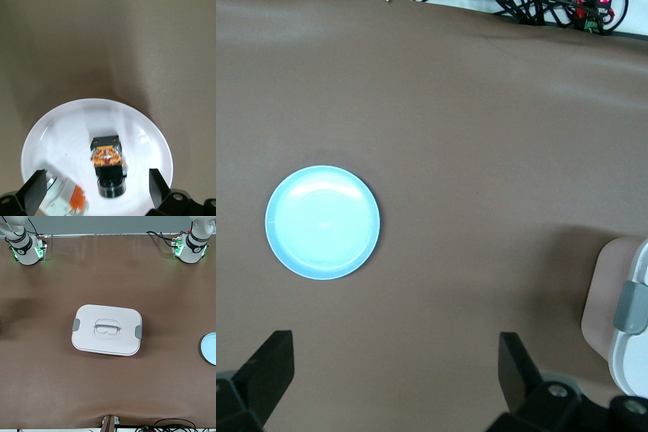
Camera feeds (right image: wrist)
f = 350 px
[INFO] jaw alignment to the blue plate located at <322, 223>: 15cm to the left / 2cm up.
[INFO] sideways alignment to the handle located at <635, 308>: 28cm to the right.
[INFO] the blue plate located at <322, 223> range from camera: 58cm.
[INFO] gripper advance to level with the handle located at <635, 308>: 27cm.
